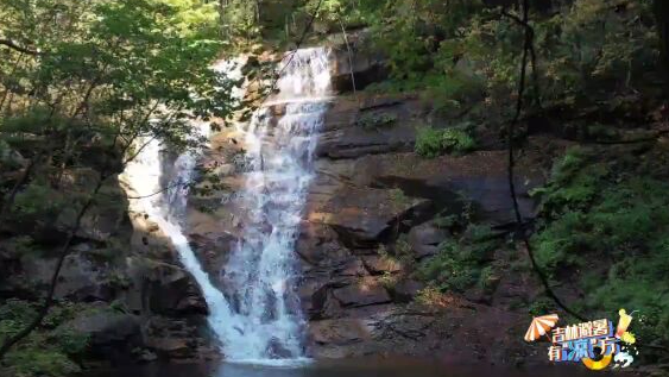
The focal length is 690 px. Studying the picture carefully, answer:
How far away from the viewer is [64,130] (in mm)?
10730

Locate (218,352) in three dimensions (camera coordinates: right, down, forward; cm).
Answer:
(-305, 429, 1792)

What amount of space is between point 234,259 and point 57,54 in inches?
476

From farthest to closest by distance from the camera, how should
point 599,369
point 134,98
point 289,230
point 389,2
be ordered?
1. point 289,230
2. point 599,369
3. point 134,98
4. point 389,2

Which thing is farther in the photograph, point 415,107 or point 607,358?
point 415,107

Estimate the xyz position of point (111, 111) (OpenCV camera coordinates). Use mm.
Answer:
(-3526, -1219, 10820)

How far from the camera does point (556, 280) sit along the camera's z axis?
56.7 ft

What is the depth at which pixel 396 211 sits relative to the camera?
69.1 ft

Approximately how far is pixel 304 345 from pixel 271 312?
1.87 meters

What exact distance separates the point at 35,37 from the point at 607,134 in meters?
15.1

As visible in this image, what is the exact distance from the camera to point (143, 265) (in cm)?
1892

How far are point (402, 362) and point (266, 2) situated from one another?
39.5 ft

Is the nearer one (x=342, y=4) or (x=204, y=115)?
(x=342, y=4)

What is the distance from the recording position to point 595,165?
63.6ft

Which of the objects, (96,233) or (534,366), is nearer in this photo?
(534,366)

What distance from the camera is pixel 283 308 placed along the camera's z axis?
65.1 ft

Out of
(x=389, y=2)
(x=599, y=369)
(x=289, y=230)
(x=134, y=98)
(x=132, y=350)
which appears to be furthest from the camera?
(x=289, y=230)

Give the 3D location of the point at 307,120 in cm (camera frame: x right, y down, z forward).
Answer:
(-104, -257, 2615)

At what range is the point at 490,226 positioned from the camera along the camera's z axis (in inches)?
783

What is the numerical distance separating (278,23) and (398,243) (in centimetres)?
1583

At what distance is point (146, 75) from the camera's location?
10.6 m

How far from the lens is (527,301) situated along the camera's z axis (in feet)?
57.2

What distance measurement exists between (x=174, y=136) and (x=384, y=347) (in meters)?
8.85
